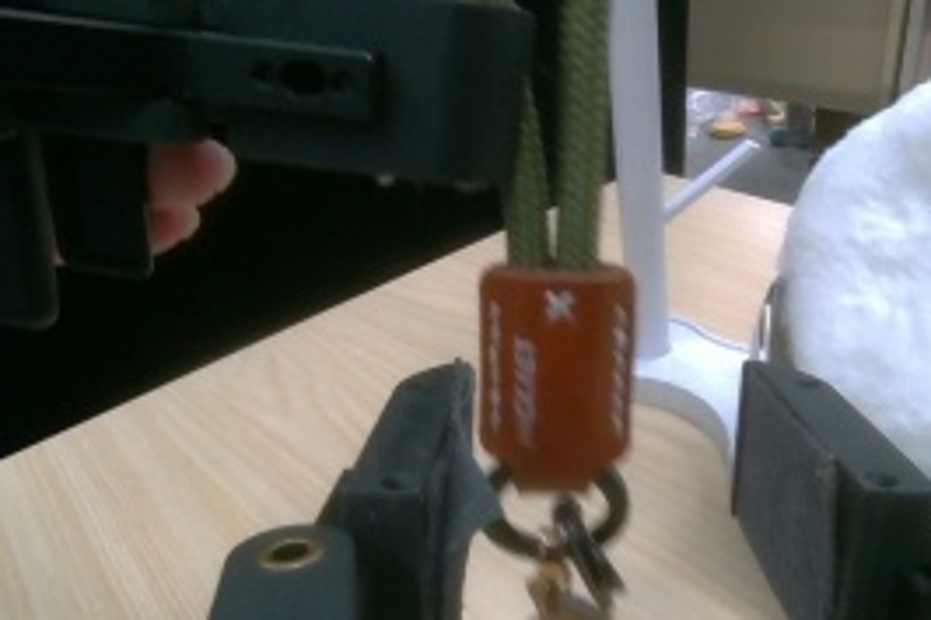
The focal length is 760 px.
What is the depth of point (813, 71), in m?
1.651
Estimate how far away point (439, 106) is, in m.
0.098
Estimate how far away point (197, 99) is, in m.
0.095
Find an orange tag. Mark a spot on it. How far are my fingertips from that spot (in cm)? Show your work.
Where the fingertips would meet: at (597, 415), depth ≈ 11.2 cm
Orange tag: at (558, 310), depth ≈ 11.4 cm
Forward = object depth - fingertip depth = 11.4 - 11.2 = 0.2 cm
Right of the fingertips ≈ -0.6 cm
Down from the fingertips ≈ -1.6 cm
Straight-line distance = √(forward² + right² + down²) = √(0.2² + (-0.6)² + (-1.6)²) = 1.7 cm
